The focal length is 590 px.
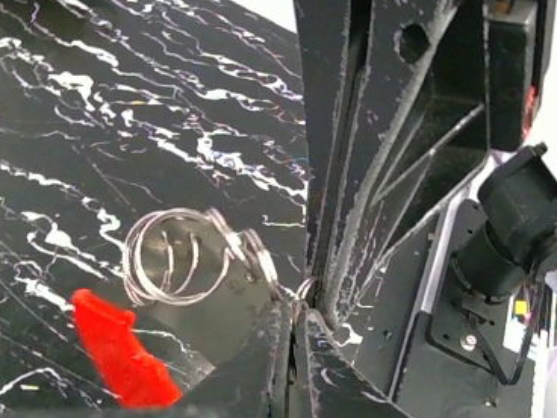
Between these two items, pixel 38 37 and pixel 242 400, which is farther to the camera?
pixel 38 37

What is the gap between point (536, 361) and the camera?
52.7 centimetres

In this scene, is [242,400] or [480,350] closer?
[242,400]

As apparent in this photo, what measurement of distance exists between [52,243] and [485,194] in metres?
0.352

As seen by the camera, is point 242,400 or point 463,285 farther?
point 463,285

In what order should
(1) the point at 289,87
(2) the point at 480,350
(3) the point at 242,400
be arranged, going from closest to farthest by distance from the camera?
1. (3) the point at 242,400
2. (2) the point at 480,350
3. (1) the point at 289,87

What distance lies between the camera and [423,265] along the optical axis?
1.905 feet

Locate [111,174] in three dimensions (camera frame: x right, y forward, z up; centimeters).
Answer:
(-14.6, 52.7, 2.9)

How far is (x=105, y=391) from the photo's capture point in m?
0.402

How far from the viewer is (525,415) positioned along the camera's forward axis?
484 mm

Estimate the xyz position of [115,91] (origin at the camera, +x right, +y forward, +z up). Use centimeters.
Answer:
(-16.0, 59.6, 11.5)

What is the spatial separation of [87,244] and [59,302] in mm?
56

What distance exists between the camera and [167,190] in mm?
534

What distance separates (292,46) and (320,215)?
2.010 ft

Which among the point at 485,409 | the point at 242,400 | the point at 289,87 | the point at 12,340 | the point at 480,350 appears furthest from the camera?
the point at 289,87

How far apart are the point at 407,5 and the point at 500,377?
1.441 ft

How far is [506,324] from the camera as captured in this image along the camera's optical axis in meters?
0.540

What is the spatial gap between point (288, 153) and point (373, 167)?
0.460m

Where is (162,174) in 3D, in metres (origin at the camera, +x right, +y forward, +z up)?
(-0.105, 0.544, 0.030)

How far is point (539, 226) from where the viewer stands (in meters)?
0.448

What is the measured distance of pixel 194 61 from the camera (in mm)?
664

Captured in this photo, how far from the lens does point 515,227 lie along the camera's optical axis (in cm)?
46.0
